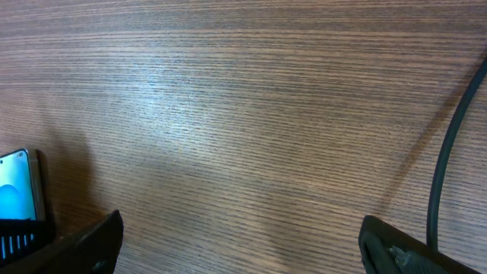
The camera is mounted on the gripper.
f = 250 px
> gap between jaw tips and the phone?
Approximately 0.21m
